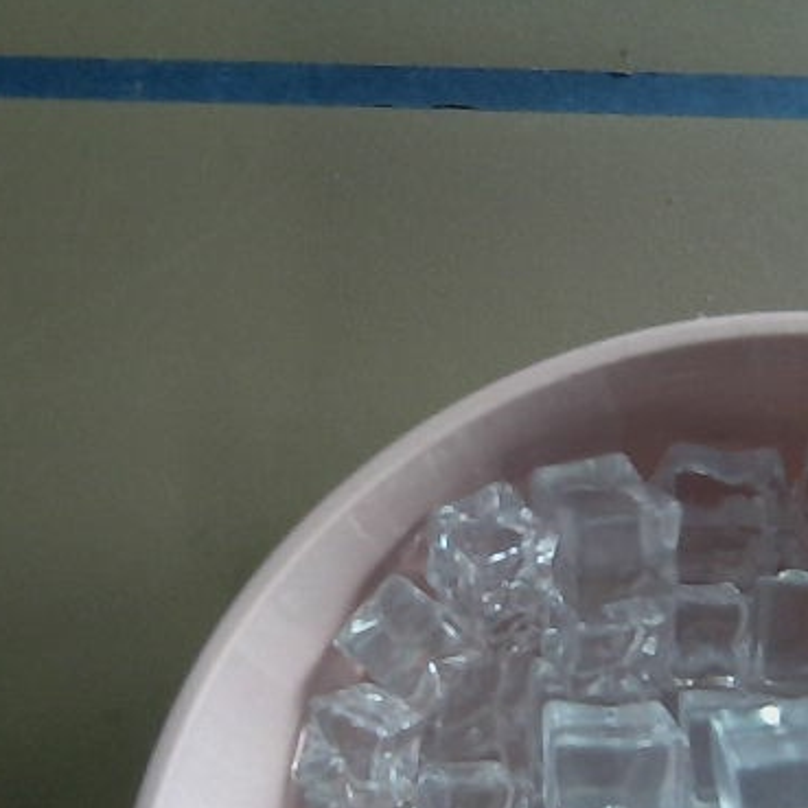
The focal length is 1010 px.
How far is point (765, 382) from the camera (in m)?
0.17
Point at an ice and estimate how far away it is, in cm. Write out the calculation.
Pixel: (728, 493)
Edge pixels: (711, 581), (721, 452)
Apparent size = √((721 - 711)² + (581 - 452)²) = 129 px
Actual size ≈ 2.5 cm
Depth = focal length · actual size / apparent size = 1010 · 2.5 / 129 = 19.6 cm
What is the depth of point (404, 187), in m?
0.25
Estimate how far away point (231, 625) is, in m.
0.15
